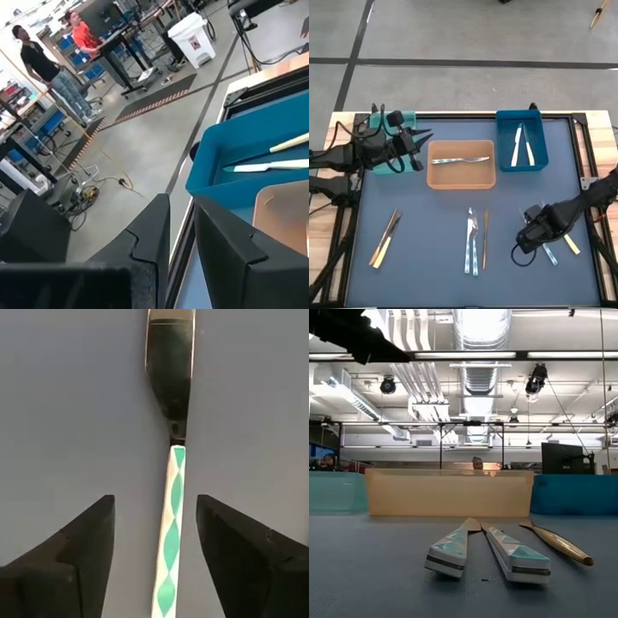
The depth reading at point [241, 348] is 11.4 centimeters.
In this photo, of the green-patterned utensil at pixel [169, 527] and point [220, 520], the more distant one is the green-patterned utensil at pixel [169, 527].
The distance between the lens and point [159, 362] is 11.2 centimeters.
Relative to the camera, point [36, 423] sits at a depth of 12.6 centimeters.
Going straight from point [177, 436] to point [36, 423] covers 6.5 centimeters.
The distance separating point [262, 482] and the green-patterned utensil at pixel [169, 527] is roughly 5.1 centimeters.
